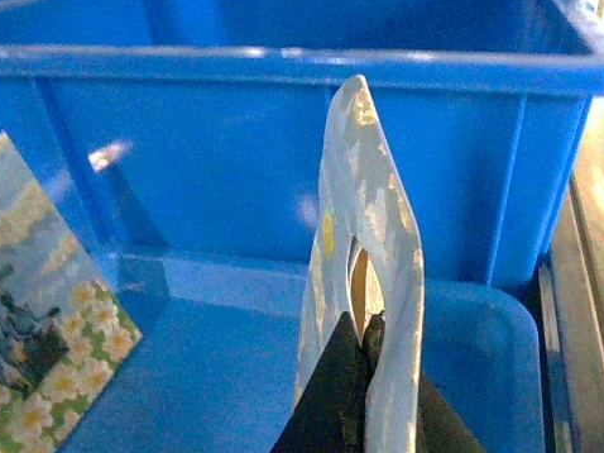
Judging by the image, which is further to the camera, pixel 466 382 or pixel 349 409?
pixel 466 382

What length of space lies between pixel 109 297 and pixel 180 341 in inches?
2.16

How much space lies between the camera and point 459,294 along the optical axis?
310 mm

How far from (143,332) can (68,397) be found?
6.9cm

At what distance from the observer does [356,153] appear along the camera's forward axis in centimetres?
9.9

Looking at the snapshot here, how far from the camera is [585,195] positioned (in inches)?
15.68

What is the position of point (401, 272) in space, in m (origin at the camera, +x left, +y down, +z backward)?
(-0.015, 0.007, -0.079)

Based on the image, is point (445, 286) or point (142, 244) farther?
point (142, 244)

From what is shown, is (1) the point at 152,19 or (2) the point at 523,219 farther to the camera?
(1) the point at 152,19

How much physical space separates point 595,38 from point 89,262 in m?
0.316

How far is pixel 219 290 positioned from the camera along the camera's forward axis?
1.206 ft

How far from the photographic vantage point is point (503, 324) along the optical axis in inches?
11.57

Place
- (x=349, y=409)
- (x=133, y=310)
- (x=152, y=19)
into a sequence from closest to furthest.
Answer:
(x=349, y=409) → (x=133, y=310) → (x=152, y=19)

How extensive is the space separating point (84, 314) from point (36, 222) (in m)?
0.064

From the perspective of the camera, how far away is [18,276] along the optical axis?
0.916 ft

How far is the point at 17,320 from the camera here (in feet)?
0.909

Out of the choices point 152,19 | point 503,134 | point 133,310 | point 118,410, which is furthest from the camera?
point 152,19

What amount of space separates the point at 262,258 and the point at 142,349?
0.331ft

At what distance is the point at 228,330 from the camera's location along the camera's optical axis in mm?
350

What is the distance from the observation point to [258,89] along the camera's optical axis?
11.01 inches

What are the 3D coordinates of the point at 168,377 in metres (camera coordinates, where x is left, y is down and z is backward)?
(0.084, 0.095, -0.324)

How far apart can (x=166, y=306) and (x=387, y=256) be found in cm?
31.9

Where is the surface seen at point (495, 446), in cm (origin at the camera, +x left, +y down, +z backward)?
(-9.9, 11.2, -25.9)
